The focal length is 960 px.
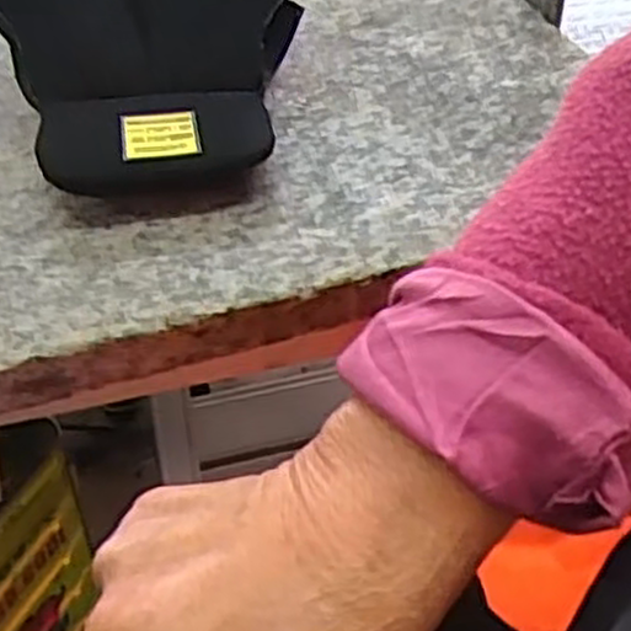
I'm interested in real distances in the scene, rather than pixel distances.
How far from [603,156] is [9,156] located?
0.264 metres

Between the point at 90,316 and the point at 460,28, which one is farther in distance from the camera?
the point at 460,28

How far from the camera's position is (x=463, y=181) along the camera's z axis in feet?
1.282

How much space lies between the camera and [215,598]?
0.235 metres

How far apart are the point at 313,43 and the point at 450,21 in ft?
0.248

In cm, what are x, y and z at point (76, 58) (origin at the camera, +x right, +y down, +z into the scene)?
(-10.4, -11.2, 41.4)

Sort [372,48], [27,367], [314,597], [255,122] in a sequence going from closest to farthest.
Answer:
[314,597], [27,367], [255,122], [372,48]

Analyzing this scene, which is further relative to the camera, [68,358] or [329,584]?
[68,358]

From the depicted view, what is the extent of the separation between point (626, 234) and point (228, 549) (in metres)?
0.128

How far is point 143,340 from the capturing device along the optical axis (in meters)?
0.339

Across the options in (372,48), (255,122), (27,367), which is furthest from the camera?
(372,48)

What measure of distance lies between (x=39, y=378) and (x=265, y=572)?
133 mm

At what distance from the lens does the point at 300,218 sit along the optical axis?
376 millimetres

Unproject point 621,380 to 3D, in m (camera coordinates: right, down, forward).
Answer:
(0.073, 0.015, 0.229)

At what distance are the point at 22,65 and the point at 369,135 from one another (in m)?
0.154

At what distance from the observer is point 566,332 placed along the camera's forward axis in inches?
9.15

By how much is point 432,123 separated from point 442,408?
0.707 ft

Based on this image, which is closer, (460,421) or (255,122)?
(460,421)

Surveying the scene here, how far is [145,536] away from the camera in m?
0.254

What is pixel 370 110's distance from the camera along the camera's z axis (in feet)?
1.414

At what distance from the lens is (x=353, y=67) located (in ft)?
1.508

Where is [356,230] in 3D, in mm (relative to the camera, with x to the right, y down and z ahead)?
(16, -33, 370)

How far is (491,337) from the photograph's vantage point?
0.782 ft
